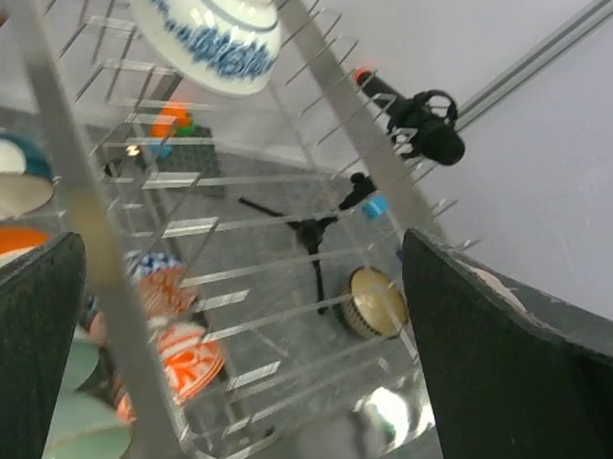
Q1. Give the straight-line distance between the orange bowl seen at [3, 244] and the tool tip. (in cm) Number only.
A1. 35.7

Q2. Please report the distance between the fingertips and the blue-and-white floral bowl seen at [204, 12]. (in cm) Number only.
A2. 23.7

